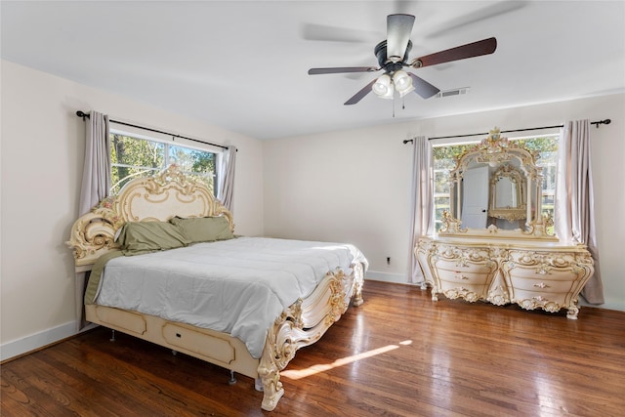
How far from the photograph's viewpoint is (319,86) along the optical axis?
2.85 m

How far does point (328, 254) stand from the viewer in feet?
9.10

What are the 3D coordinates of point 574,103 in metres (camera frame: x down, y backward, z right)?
(-1.28, -3.28, 3.19)

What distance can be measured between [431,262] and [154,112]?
4055mm

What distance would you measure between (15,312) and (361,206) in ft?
13.7

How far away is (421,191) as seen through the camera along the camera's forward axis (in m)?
3.98

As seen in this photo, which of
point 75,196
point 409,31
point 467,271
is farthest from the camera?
point 467,271

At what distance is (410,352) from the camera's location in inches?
91.8

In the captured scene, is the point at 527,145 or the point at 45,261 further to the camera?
the point at 527,145

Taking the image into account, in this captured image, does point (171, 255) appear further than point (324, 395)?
Yes

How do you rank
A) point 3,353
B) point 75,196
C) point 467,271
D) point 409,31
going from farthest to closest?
point 467,271, point 75,196, point 3,353, point 409,31

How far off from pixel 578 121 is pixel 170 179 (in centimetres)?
512

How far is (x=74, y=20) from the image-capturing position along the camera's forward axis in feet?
5.97

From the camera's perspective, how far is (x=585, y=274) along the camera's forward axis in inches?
111

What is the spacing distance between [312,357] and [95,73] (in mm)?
3284

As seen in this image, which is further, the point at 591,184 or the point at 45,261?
the point at 591,184

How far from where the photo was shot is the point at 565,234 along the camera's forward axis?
328 centimetres

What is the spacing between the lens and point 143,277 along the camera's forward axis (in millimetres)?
2297

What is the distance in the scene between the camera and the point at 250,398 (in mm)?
1798

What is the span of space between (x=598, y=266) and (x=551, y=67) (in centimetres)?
237

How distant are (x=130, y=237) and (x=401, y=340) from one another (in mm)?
2946

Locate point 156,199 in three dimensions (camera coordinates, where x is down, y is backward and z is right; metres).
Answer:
(-0.11, -3.41, -1.97)

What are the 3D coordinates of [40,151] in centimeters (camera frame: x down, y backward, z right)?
(-53, -250, -252)
